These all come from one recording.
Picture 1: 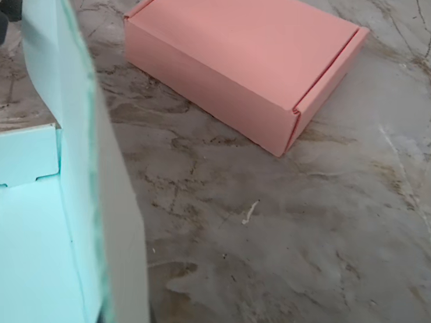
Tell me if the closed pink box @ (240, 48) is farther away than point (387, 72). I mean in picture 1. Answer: Nope.
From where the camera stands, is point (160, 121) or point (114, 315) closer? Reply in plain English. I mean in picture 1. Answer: It's point (114, 315).
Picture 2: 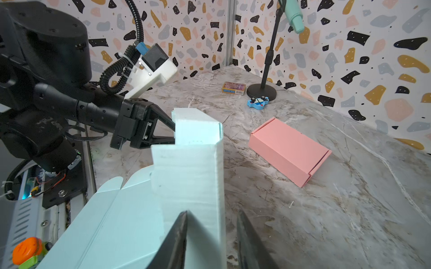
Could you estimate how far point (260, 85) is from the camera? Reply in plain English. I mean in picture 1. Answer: That's 10.5 inches.
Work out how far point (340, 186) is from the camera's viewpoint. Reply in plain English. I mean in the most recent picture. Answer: It's roughly 12.8 inches from the lens.
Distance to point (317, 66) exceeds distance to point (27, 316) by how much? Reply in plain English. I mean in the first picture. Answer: Estimated 2.8 inches.
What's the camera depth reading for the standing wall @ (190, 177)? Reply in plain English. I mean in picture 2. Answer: It's roughly 3.4 inches from the lens.
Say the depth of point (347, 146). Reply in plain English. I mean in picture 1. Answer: Roughly 11.9 inches from the viewpoint.
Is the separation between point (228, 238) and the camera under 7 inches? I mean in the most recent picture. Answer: Nope.
